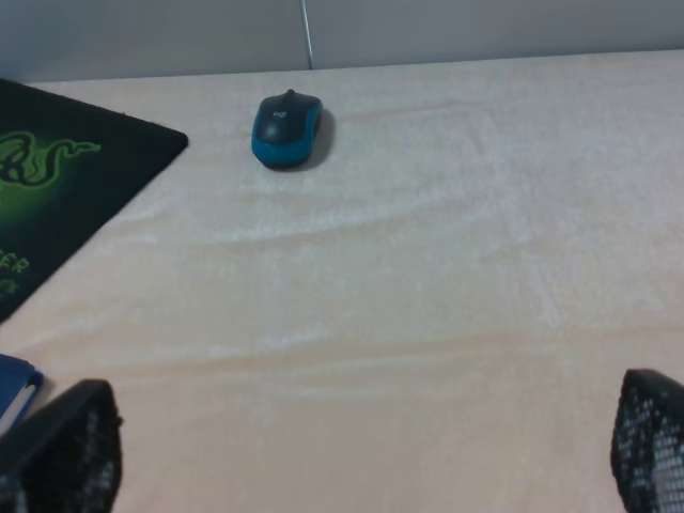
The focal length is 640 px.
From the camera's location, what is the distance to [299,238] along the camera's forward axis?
0.51 m

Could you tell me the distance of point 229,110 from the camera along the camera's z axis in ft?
2.08

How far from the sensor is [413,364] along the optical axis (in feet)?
1.38

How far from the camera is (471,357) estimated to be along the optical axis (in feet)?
1.37

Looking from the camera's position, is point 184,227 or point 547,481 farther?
point 184,227

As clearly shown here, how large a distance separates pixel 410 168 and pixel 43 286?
309 mm

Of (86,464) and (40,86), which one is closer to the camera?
(86,464)

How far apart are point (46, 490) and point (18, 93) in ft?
2.26

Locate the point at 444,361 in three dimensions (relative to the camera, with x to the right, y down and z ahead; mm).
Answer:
(68, 66, 419)

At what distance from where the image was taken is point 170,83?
677 mm

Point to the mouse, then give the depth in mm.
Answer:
(285, 126), 547 mm

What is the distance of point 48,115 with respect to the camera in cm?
64.7

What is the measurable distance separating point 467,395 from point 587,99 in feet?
1.10

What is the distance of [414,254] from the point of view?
48.4 cm

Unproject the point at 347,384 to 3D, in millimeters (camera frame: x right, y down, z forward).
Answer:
(5, 79, 414)

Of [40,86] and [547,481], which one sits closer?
[547,481]

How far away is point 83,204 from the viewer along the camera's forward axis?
21.66 inches

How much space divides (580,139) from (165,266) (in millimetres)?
364
